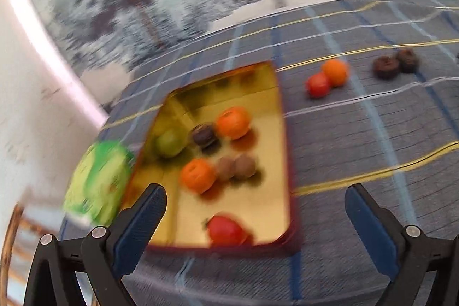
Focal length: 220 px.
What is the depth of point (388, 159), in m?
0.185
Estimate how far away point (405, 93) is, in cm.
23.1
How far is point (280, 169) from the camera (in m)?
0.225
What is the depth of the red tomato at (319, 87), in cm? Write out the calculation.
Real span ≈ 3.0 cm
Opposite edges: (314, 74), (322, 96)
Span in pixels = √((322 − 314)² + (96 − 74)²) = 23 px
Distance from the camera = focal length × real span / span in pixels = 220 × 3.0 / 23 = 28.7 cm
